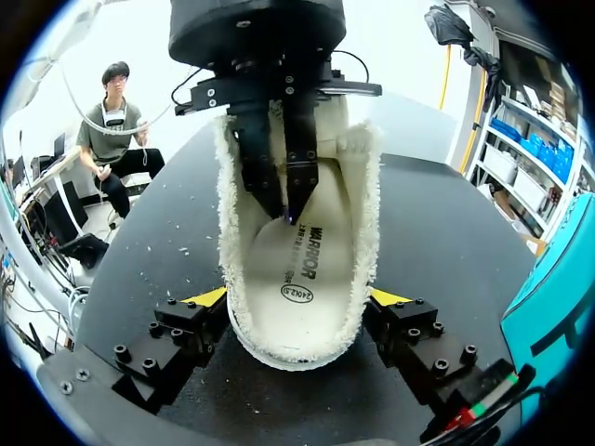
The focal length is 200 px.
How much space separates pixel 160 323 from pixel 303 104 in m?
0.14

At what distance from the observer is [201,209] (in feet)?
0.62

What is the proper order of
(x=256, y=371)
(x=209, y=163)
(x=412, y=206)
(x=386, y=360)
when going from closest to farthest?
(x=386, y=360) → (x=256, y=371) → (x=412, y=206) → (x=209, y=163)

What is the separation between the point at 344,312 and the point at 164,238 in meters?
0.17

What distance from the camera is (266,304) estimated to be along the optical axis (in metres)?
0.09

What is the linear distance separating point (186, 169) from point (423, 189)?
38.5 cm

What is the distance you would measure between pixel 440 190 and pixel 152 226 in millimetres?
424

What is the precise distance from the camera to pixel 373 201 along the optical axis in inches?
3.63

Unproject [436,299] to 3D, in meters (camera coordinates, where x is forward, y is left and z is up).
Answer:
(0.122, -0.114, -0.064)

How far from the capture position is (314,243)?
0.12 meters

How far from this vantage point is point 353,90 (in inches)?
3.82

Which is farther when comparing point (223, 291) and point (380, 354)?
point (223, 291)

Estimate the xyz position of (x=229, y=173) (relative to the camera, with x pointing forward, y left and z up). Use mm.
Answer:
(100, 38, 26)

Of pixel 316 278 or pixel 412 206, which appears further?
pixel 412 206

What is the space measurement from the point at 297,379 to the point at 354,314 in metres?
0.06

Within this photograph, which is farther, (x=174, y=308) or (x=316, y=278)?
(x=316, y=278)

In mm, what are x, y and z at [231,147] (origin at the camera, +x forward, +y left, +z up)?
(108, 40, 45)

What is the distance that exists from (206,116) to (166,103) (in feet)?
1.28

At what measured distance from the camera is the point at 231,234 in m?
0.09

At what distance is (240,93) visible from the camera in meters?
0.09

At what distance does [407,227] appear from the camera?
0.19 m

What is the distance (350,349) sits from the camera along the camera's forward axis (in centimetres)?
9.7

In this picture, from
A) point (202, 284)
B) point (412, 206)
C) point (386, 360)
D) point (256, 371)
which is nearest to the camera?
point (386, 360)
